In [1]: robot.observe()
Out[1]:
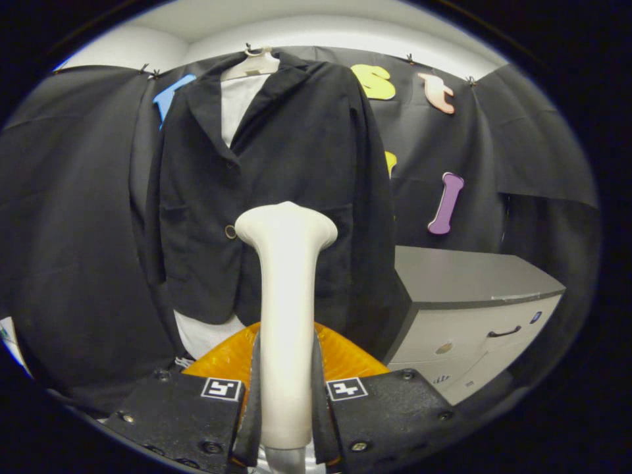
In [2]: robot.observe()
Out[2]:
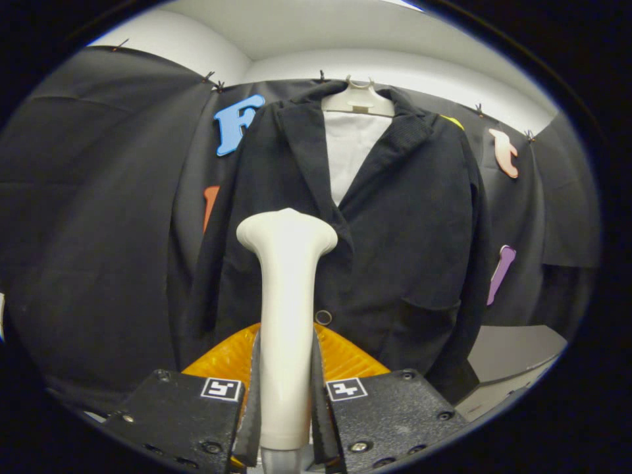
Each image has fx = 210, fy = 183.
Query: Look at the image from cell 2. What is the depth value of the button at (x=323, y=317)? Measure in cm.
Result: Around 23.9 cm.
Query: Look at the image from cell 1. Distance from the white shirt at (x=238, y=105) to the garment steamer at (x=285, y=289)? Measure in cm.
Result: The distance is about 36.6 cm.
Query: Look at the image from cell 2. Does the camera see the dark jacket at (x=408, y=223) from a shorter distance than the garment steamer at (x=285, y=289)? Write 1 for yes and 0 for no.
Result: 0
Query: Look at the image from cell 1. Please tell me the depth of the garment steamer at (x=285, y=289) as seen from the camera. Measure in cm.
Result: 12.4 cm from the camera.
